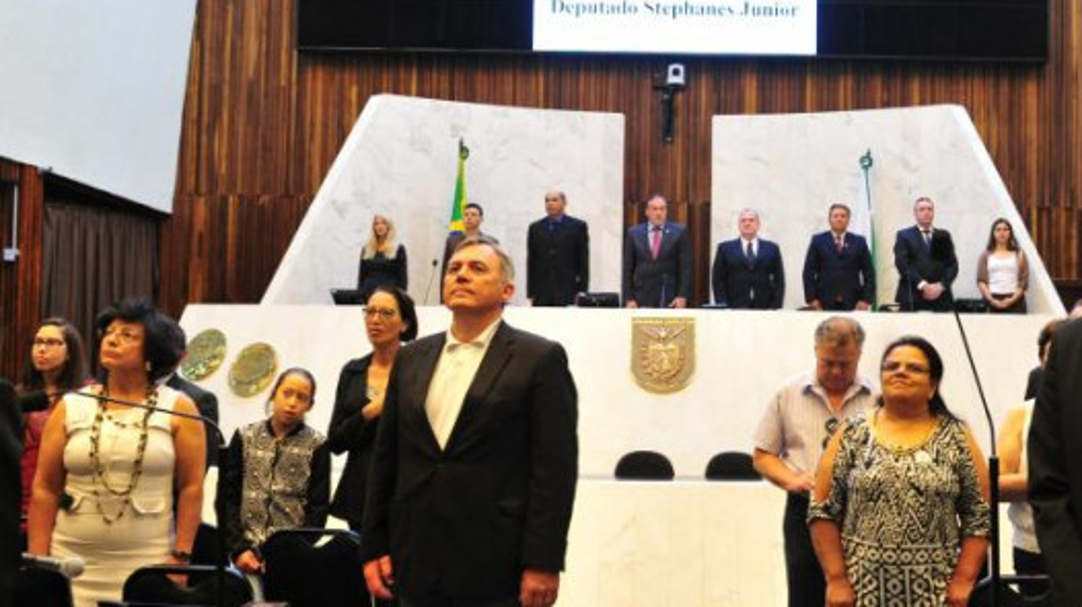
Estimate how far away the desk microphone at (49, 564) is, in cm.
289.6
